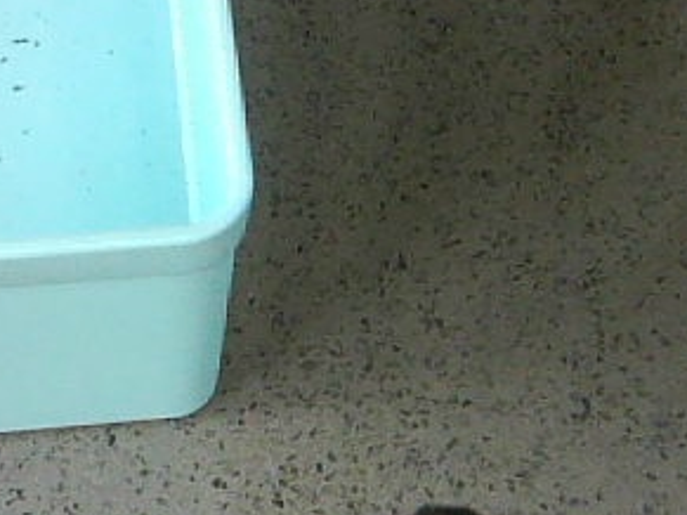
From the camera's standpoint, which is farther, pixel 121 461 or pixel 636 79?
pixel 636 79

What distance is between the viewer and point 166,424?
31.2 cm

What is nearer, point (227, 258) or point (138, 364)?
point (227, 258)

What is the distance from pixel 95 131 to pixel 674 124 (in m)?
0.180

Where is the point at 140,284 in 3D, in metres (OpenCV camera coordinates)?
(-0.042, 0.006, 0.236)

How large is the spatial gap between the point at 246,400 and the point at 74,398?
0.175 feet

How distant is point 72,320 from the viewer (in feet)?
0.804

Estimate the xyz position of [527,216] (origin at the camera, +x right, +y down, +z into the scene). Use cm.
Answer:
(5.4, -1.2, 35.7)

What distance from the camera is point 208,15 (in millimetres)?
255

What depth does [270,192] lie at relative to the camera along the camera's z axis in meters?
0.357

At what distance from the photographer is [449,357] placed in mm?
329

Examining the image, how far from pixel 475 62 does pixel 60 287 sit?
7.82 inches

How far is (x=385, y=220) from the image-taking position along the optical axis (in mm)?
353

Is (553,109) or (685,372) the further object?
(553,109)

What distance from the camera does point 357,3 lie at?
1.317 ft

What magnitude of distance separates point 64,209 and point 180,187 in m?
0.036

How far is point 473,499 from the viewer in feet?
1.006

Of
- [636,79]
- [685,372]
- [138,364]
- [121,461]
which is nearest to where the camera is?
[138,364]

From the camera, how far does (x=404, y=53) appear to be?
390 mm

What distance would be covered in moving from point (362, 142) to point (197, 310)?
132 mm

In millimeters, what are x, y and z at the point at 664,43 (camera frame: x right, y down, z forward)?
(102, -69, 397)

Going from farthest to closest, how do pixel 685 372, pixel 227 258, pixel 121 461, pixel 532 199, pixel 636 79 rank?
pixel 636 79 > pixel 532 199 > pixel 685 372 > pixel 121 461 > pixel 227 258

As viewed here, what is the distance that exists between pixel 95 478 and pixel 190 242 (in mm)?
106
